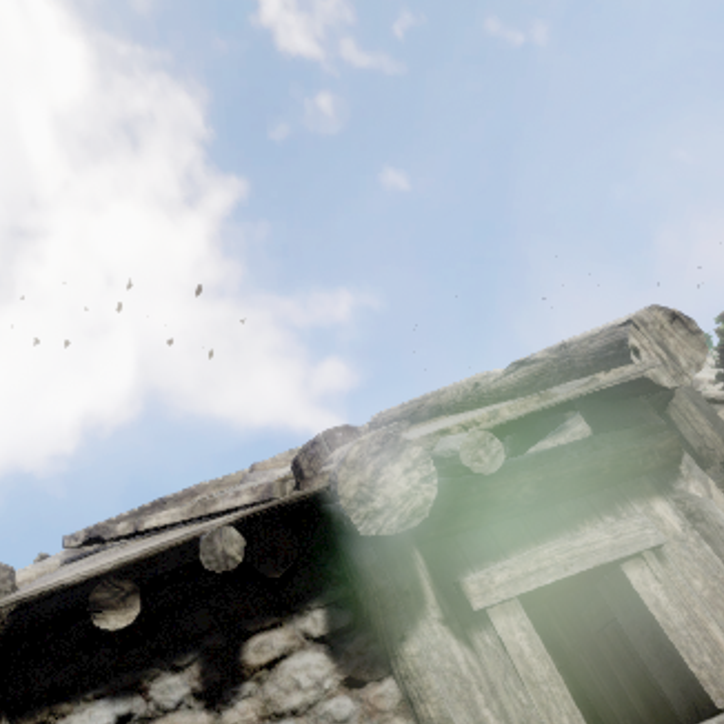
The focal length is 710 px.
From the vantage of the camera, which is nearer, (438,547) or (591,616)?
(438,547)

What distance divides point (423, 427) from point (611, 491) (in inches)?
102

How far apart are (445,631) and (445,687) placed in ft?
1.00

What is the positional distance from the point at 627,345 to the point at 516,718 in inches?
95.0

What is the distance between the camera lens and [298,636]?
13.2 feet

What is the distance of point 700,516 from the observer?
478 centimetres

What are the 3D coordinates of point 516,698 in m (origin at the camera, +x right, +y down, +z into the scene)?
(0.88, 1.95, 4.02)

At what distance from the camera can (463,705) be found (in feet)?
12.2

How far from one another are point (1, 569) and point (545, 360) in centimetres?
427

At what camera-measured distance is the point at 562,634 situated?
7.04 metres

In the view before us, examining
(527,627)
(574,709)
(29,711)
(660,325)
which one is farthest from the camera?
(660,325)

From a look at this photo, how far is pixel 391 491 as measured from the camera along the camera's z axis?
383 cm

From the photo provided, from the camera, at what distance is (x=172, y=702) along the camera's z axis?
375cm

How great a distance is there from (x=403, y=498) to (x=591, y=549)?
148 cm

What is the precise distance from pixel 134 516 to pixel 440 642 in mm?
6602

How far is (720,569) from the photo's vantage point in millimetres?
4601

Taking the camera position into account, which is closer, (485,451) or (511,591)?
(485,451)

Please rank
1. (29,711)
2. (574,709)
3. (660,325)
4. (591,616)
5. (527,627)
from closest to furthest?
(29,711), (574,709), (527,627), (660,325), (591,616)

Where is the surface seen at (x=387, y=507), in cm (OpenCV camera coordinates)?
(13, 80, 380)

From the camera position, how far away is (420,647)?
12.7 feet

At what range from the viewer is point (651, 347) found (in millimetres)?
4807

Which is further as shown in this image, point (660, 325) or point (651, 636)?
point (660, 325)

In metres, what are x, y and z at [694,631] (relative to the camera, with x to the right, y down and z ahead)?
(1.96, 1.63, 4.30)
